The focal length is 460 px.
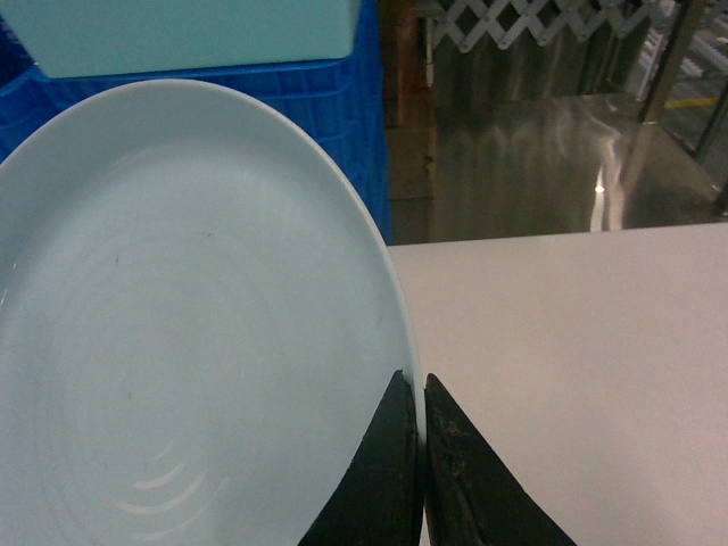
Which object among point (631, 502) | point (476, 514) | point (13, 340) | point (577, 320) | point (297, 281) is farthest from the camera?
point (577, 320)

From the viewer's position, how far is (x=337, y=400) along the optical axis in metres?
0.110

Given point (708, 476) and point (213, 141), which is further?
point (708, 476)

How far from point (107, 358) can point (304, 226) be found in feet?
0.253

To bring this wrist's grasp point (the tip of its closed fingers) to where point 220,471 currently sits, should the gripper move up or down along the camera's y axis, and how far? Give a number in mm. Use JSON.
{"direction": "down", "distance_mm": 27}

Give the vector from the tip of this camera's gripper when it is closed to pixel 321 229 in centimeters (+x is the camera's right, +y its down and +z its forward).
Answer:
(-2.2, -3.7, 1.4)

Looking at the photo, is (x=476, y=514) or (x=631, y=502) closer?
(x=476, y=514)

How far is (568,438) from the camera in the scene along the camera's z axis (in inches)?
14.97

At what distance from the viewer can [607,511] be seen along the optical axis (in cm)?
34.0

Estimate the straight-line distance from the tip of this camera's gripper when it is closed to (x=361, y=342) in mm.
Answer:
16

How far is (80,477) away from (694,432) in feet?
1.411

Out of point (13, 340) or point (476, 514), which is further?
point (13, 340)

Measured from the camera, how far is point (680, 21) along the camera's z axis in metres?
1.046

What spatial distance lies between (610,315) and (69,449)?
46.5 centimetres

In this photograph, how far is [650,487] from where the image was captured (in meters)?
0.348

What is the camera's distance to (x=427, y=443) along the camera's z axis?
0.084 meters

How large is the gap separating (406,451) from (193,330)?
0.080 m

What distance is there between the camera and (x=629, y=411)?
1.283 feet

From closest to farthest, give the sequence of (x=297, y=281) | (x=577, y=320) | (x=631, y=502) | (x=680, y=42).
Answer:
1. (x=297, y=281)
2. (x=631, y=502)
3. (x=577, y=320)
4. (x=680, y=42)

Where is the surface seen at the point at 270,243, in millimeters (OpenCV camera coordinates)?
(-28, -11, 123)

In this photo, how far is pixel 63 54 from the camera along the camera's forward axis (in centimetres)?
42.4

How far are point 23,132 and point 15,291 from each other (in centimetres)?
41.8

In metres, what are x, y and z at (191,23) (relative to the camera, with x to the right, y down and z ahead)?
(-0.160, -0.230, 0.397)

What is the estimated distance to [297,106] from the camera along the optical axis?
45.2 centimetres

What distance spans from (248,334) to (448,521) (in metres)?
0.072

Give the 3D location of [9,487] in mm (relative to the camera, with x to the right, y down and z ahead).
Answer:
(-110, 62, 137)

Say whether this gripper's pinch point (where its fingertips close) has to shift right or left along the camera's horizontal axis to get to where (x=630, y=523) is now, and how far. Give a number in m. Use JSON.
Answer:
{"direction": "right", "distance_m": 0.181}
